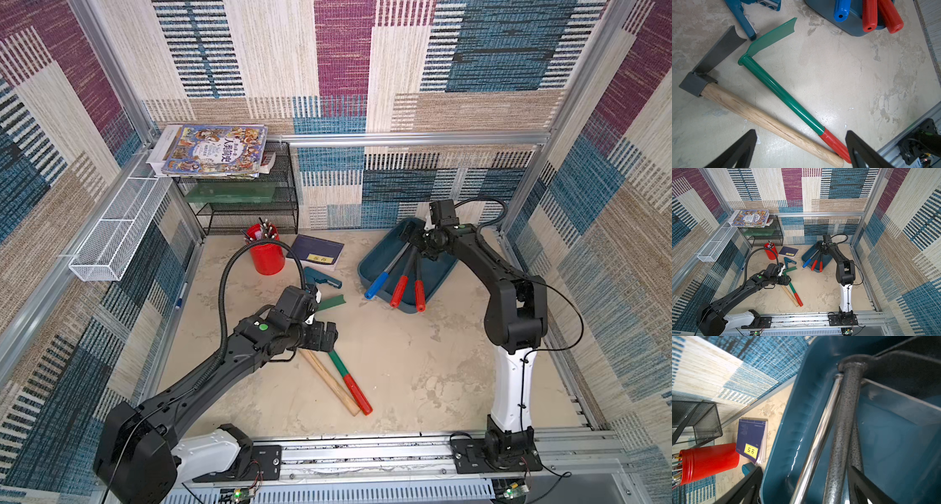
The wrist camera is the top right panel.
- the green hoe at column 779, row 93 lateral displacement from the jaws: left by 1.9 inches
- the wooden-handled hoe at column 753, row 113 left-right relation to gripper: left
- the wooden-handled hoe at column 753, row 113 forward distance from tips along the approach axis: 2.8 inches
